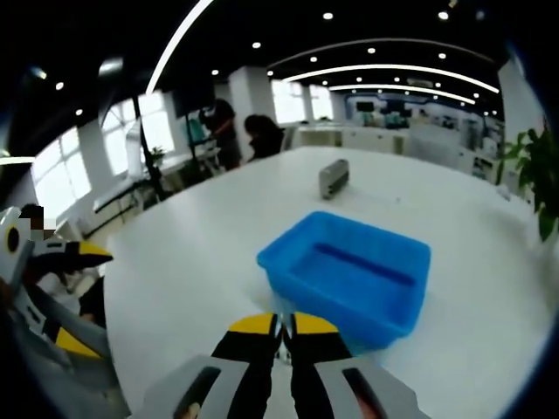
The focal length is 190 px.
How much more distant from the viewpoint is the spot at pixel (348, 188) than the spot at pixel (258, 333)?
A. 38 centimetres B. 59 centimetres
A.

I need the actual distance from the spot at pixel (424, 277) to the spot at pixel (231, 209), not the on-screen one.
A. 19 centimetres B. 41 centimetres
B.

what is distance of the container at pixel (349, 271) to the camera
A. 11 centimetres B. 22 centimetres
B.

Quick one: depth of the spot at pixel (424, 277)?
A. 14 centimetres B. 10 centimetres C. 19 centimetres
A.

